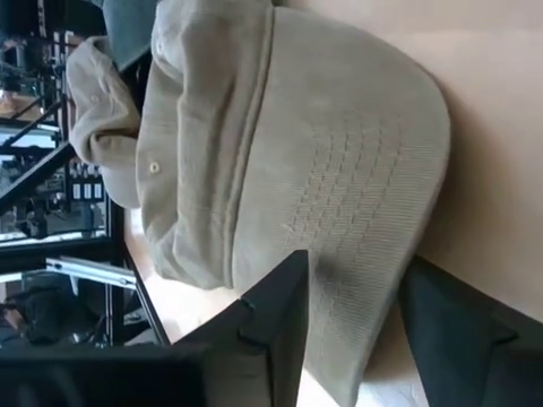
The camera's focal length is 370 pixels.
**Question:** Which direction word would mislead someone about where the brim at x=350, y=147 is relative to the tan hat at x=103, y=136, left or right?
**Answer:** left

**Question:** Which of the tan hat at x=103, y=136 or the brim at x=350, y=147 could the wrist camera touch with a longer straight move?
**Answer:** the tan hat

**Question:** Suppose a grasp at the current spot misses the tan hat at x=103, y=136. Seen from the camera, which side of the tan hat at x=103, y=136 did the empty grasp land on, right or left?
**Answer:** right

